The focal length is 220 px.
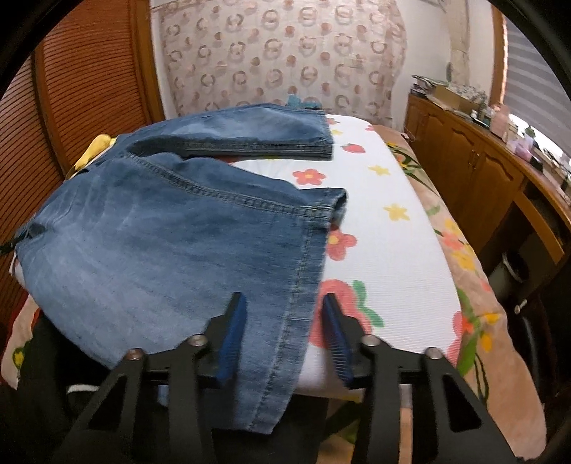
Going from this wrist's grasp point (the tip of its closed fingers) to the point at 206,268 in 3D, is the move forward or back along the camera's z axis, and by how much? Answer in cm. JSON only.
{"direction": "forward", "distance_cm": 2.4}

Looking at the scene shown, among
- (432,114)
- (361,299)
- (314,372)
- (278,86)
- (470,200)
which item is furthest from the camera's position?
(278,86)

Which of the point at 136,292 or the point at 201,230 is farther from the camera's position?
the point at 201,230

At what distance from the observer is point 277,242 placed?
6.66 inches

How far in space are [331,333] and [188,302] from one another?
90 mm

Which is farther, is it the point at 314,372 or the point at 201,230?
the point at 201,230

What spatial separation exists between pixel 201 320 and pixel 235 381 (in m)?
0.043

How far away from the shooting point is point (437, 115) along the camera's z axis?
112.2 cm

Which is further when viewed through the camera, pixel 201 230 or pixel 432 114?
pixel 432 114

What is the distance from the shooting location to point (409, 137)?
160.3 centimetres

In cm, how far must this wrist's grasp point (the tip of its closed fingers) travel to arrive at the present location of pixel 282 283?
2.0

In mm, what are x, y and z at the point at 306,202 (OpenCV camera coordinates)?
(21, -37, 194)

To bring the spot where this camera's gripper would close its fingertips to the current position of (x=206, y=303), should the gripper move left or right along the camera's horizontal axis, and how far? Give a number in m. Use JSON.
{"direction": "left", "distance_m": 0.050}

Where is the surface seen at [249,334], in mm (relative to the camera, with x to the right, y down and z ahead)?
(-19, 51, 121)

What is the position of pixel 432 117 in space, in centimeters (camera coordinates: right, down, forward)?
(111.0, -94.5, 119.3)

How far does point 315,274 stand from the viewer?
0.148 meters

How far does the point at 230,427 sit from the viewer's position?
9.2 cm

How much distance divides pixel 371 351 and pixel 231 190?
180mm

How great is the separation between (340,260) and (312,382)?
8.5 cm

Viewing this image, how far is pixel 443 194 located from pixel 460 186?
18.7cm

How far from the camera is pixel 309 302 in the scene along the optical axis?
0.134 m

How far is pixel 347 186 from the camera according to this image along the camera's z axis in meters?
0.219

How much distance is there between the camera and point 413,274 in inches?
5.53

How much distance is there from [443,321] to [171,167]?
0.286 meters

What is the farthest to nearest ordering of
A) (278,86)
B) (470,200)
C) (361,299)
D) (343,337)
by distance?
1. (278,86)
2. (470,200)
3. (361,299)
4. (343,337)

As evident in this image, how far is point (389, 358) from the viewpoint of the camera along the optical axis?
0.225ft

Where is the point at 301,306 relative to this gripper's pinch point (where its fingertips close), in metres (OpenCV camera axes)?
(0.011, 0.000, 0.004)
